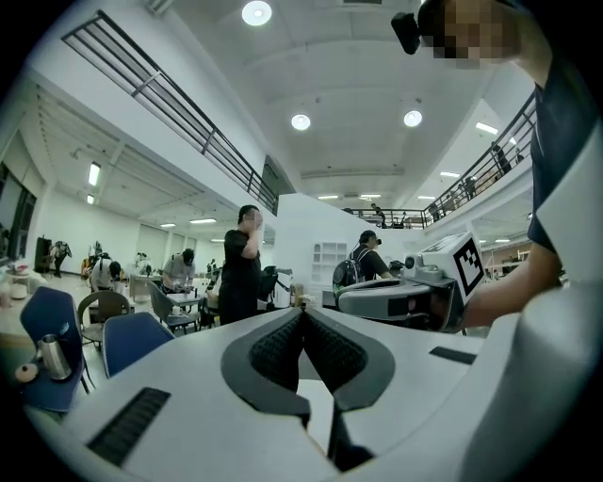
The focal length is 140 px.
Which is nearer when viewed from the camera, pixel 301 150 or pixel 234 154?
pixel 234 154

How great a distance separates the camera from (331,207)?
15.948 ft

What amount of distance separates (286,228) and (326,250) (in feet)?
5.438

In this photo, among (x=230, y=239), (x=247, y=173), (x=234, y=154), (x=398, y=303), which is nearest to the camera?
(x=398, y=303)

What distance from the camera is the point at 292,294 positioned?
3819 millimetres

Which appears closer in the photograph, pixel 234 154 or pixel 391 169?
pixel 234 154

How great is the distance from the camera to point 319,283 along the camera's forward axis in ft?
13.036

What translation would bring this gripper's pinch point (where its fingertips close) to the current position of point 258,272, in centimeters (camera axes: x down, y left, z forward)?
(28.2, 42.9, 121.1)

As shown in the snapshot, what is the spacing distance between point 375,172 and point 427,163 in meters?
2.777

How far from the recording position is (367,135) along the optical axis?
479.8 centimetres

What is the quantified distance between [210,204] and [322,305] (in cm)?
435.6

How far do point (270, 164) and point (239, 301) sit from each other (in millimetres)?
7047

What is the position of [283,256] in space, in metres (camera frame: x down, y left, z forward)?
(0.637, 0.654, 4.797)

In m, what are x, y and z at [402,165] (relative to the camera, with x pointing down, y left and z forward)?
(-3.750, -5.164, 5.973)

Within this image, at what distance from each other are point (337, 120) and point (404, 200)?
268.13 inches

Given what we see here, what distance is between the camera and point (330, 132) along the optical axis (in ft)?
16.217

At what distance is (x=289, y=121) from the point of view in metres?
4.583

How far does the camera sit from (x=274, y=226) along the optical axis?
5206 millimetres

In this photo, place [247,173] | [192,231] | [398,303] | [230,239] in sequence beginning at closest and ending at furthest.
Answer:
[398,303] → [230,239] → [247,173] → [192,231]

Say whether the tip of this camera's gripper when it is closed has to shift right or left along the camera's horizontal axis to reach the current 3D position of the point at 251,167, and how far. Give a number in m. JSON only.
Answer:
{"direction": "left", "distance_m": 1.533}

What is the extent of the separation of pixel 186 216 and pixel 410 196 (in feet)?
38.647

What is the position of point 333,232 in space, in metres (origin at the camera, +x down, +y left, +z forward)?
(-0.160, -0.997, 4.548)

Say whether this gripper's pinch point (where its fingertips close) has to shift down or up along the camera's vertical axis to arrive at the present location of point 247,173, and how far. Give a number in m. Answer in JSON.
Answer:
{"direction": "up", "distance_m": 1.931}

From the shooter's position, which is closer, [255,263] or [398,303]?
[398,303]

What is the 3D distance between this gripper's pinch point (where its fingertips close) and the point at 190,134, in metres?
3.411

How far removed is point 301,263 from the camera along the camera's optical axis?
14.829ft

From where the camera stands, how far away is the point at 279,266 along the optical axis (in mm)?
4737
